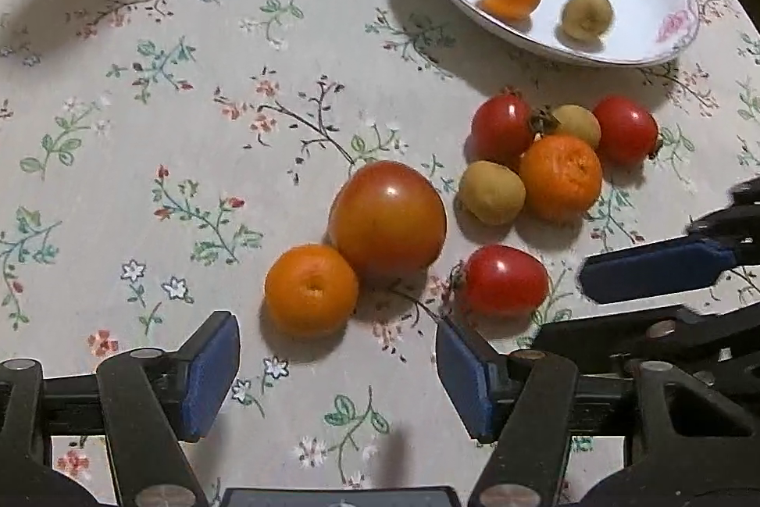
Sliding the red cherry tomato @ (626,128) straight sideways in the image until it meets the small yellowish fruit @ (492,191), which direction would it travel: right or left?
left
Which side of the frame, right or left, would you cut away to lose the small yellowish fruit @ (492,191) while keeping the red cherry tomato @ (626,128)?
left
